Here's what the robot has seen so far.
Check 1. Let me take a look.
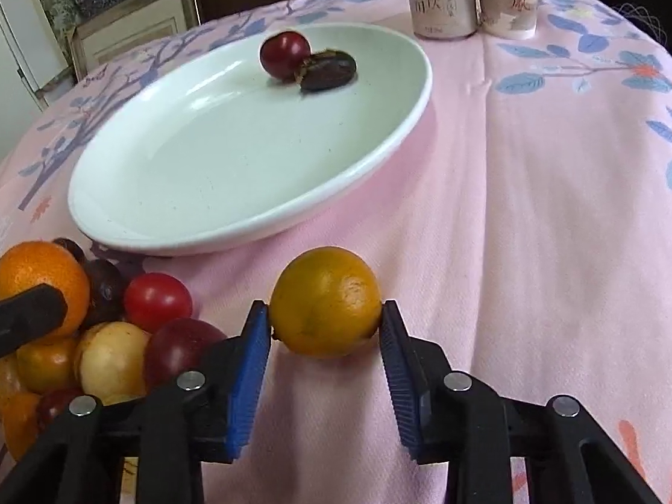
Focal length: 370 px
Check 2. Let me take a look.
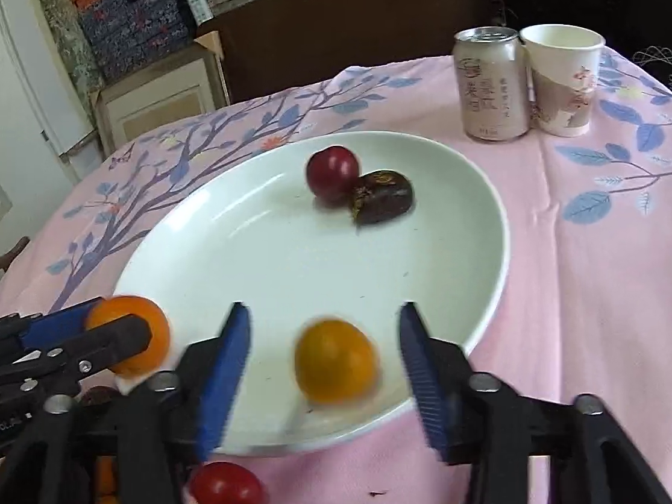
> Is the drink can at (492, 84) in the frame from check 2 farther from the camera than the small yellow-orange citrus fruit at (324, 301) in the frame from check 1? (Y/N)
Y.
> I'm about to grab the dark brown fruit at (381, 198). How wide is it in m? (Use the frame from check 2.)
About 0.044 metres.
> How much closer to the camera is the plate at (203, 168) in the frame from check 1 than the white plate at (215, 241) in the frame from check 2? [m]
0.056 metres.
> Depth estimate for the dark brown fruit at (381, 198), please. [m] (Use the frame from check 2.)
About 0.239 metres.
